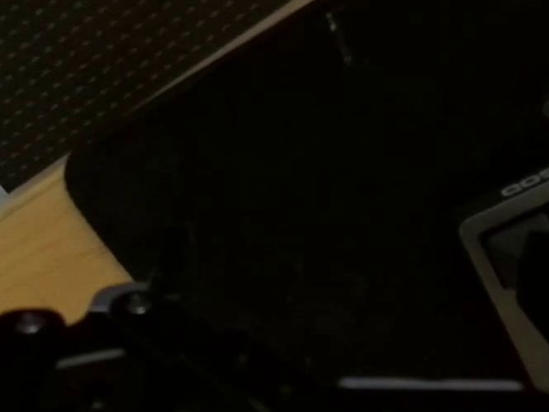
1. how much farther is the surface at (59, 92) compared to the surface at (56, 219)
Give it in inches. Just the number.
31.3
2. What's the camera depth reading for the surface at (73, 277) (inches)? Just the number.
8.2
3. distance camera the surface at (411, 129)
Give it in inches. Just the number.
7.3
4. Less than 3 inches between the lens and the surface at (336, 46)?
no
5. Guess how far the surface at (23, 187) is from the lens. Give it in inches. Just the number.
8.0
6. Give me the range from the camera to the surface at (98, 191). Give it in inches. Just the number.
7.5
